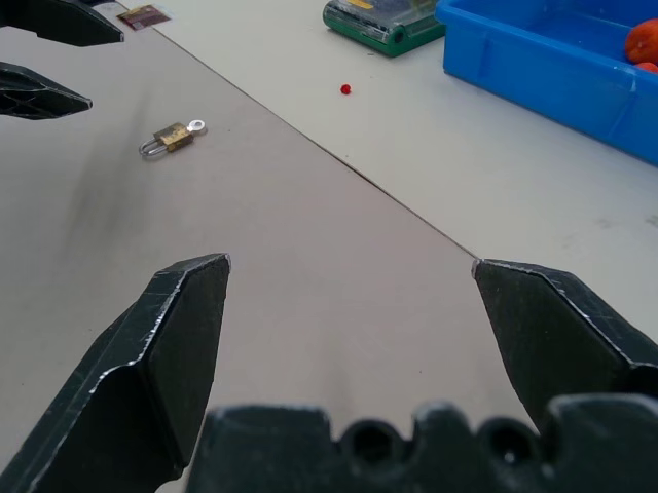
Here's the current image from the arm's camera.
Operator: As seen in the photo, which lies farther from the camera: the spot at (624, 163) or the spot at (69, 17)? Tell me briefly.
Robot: The spot at (624, 163), by depth.
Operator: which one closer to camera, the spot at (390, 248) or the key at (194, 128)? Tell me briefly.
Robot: The spot at (390, 248) sits closer.
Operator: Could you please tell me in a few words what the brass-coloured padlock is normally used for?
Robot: Locking things securely
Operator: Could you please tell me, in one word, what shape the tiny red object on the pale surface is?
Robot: Round
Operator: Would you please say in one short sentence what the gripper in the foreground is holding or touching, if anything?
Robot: The gripper in the foreground is not holding anything.
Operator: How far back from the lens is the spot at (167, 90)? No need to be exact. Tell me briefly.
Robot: Its depth is about 16 inches.
